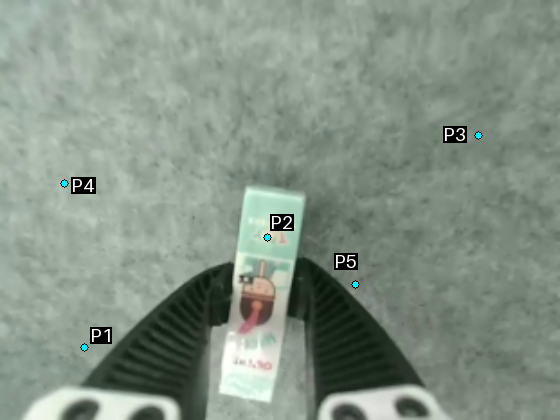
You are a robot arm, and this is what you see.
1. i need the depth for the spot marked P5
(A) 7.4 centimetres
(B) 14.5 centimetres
B
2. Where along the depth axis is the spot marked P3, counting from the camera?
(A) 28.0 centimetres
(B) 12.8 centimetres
B
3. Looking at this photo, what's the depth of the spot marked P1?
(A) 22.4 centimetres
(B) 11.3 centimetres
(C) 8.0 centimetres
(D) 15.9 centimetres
D
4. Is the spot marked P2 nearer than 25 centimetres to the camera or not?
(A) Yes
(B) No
A
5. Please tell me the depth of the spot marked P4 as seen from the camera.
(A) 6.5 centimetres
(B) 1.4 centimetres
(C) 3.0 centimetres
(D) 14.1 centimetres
D
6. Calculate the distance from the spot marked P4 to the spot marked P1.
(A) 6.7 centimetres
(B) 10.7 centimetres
A
